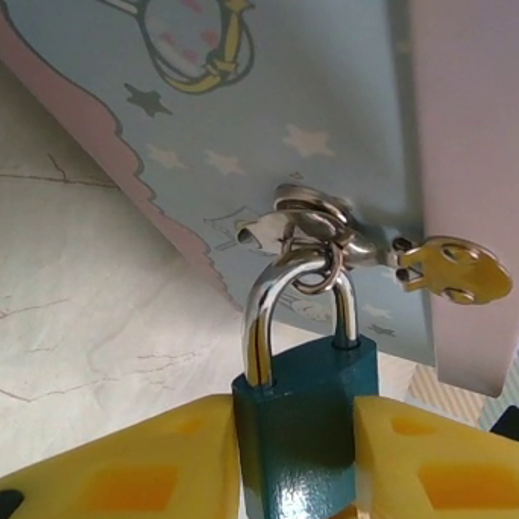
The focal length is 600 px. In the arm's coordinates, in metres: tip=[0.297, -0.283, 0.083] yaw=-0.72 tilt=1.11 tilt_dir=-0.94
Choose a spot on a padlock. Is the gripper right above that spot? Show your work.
Padlock: pixel (304, 442)
Where the gripper would land: (296, 426)
Offset right in the picture ≈ -0.003 m
Offset up in the picture ≈ 0.002 m
Picture right, in the arm's axes = (cos(yaw), sin(yaw)) = (cos(-0.72), sin(-0.72)) = (0.752, -0.659)
Picture up, in the arm's axes = (-sin(yaw), cos(yaw)) = (0.659, 0.752)
Move = offset right × picture right + offset up × picture up = -0.003 × (0.752, -0.659) + 0.002 × (0.659, 0.752) = (-0.001, 0.003) m
New position = tip + move = (0.297, -0.283) + (-0.001, 0.003) = (0.296, -0.280) m
Distance to move = √((-0.001)² + 0.003²) = 0.003 m
Lined up (within 0.02 m)? 0.003 < 0.02, so yes
